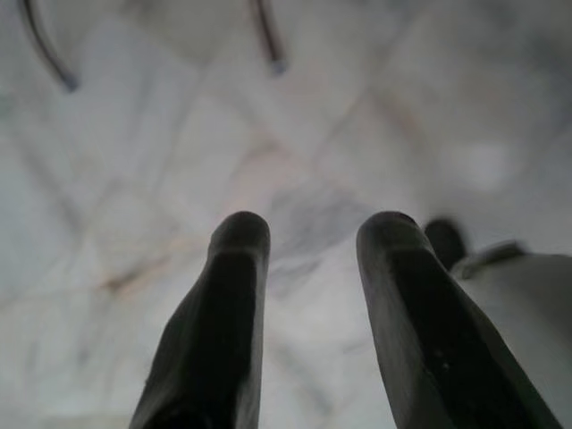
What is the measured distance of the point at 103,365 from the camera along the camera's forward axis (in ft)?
2.644

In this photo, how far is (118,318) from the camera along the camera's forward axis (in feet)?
2.561

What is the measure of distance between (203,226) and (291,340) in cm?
26.5

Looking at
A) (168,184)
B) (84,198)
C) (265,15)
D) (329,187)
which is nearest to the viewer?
(265,15)

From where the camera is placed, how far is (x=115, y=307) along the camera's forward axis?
0.779m

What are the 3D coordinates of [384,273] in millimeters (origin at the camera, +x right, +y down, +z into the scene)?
(20, 12, 75)

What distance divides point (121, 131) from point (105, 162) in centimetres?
7.4

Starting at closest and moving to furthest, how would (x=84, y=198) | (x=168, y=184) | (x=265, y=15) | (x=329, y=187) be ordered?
(x=265, y=15)
(x=329, y=187)
(x=168, y=184)
(x=84, y=198)

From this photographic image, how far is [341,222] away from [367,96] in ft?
0.681

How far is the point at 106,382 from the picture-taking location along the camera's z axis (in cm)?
80.8

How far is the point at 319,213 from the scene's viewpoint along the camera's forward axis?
0.625 metres

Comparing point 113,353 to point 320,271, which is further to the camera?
point 113,353

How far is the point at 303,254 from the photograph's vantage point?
640mm

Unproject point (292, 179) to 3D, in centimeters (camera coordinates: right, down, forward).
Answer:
(0.7, -6.0, 63.0)

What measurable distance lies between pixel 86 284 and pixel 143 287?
0.154 metres

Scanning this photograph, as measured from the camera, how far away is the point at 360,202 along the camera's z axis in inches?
23.85

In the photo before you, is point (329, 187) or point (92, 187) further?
point (92, 187)

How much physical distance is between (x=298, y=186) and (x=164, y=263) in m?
0.312

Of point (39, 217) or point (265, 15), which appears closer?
point (265, 15)

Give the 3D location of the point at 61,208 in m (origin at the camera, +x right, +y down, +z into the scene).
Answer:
(-0.502, -0.012, 0.804)

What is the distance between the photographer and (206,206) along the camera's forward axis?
0.677 m

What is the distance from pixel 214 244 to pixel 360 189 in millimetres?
532

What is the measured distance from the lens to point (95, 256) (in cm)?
78.4
